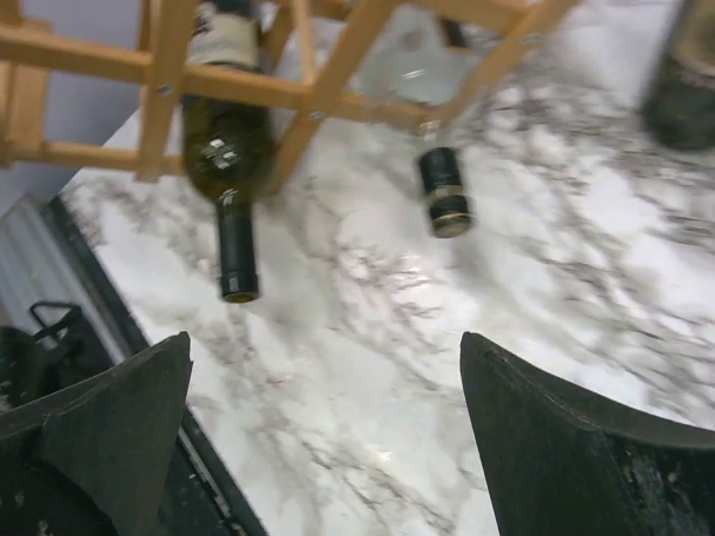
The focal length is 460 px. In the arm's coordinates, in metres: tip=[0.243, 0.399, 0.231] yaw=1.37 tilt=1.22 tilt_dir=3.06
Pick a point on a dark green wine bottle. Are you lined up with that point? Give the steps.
Dark green wine bottle: at (680, 105)
Going straight down, the gripper lands at: (430, 400)
Gap right in the image ≈ 0.180 m
Gap up in the image ≈ 0.167 m
Image right, in the arm's axes = (cos(yaw), sin(yaw)) = (cos(1.37), sin(1.37)) = (0.199, 0.980)
Image up, in the arm's axes = (-sin(yaw), cos(yaw)) = (-0.980, 0.199)
Move = gap right × image right + gap up × image up = 0.180 × (0.199, 0.980) + 0.167 × (-0.980, 0.199) = (-0.128, 0.210) m
Goal = tip + move = (0.243, 0.399) + (-0.128, 0.210) = (0.115, 0.609) m
Length of the move = √((-0.128)² + 0.210²) = 0.246 m
Lined up (within 0.02 m)? 0.246 ≥ 0.02, so no
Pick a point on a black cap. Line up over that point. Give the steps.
Black cap: at (239, 282)
Going straight down, the gripper lands at: (430, 400)
Gap right in the image ≈ -0.110 m
Gap up in the image ≈ 0.077 m
Image right, in the arm's axes = (cos(yaw), sin(yaw)) = (cos(1.37), sin(1.37)) = (0.199, 0.980)
Image up, in the arm's axes = (-sin(yaw), cos(yaw)) = (-0.980, 0.199)
Move = gap right × image right + gap up × image up = -0.110 × (0.199, 0.980) + 0.077 × (-0.980, 0.199) = (-0.097, -0.092) m
Goal = tip + move = (0.243, 0.399) + (-0.097, -0.092) = (0.146, 0.307) m
Length of the move = √((-0.097)² + (-0.092)²) = 0.134 m
Lined up before the move (within 0.02 m)? 0.134 ≥ 0.02, so no
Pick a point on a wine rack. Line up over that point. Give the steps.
Wine rack: at (20, 88)
Going straight down, the gripper lands at: (430, 400)
Gap right in the image ≈ -0.261 m
Gap up in the image ≈ 0.223 m
Image right, in the arm's axes = (cos(yaw), sin(yaw)) = (cos(1.37), sin(1.37)) = (0.199, 0.980)
Image up, in the arm's axes = (-sin(yaw), cos(yaw)) = (-0.980, 0.199)
Move = gap right × image right + gap up × image up = -0.261 × (0.199, 0.980) + 0.223 × (-0.980, 0.199) = (-0.270, -0.211) m
Goal = tip + move = (0.243, 0.399) + (-0.270, -0.211) = (-0.027, 0.188) m
Length of the move = √((-0.270)² + (-0.211)²) = 0.343 m
Lined up before the move (within 0.02 m)? 0.343 ≥ 0.02, so no
